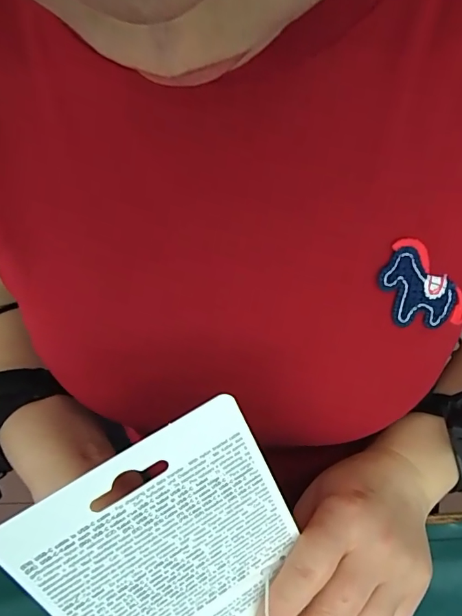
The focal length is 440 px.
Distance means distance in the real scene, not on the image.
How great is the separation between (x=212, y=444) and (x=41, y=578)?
79mm

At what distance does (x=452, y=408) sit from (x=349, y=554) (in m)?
0.112

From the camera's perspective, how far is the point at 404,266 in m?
0.195

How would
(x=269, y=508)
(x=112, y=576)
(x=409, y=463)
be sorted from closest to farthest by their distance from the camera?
(x=112, y=576) < (x=269, y=508) < (x=409, y=463)

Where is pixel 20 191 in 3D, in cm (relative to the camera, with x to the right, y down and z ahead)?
(-9.3, -5.0, 21.5)

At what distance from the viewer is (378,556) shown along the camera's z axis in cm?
20.0

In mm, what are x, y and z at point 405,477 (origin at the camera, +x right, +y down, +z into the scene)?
(105, 102, 247)

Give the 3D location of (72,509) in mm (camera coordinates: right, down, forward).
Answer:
(-57, 74, 157)

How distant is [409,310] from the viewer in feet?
0.661

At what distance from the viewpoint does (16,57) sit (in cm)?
20.2

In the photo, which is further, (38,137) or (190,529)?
(38,137)

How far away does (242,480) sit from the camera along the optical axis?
0.183m

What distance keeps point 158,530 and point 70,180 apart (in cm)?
15.1

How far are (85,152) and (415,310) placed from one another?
0.523ft

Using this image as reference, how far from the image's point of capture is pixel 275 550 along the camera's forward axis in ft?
0.647

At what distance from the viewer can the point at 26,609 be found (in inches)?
10.12

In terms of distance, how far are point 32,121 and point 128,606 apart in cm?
20.7

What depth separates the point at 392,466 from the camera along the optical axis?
249mm

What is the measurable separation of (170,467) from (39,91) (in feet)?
0.531

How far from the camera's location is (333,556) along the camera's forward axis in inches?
7.58

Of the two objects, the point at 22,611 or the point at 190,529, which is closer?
the point at 190,529

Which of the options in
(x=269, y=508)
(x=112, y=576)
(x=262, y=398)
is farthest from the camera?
(x=262, y=398)

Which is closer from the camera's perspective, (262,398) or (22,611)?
(262,398)
